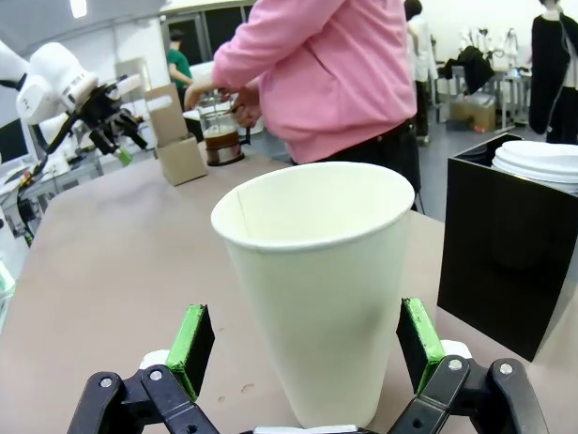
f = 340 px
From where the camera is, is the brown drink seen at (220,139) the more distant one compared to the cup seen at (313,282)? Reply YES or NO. YES
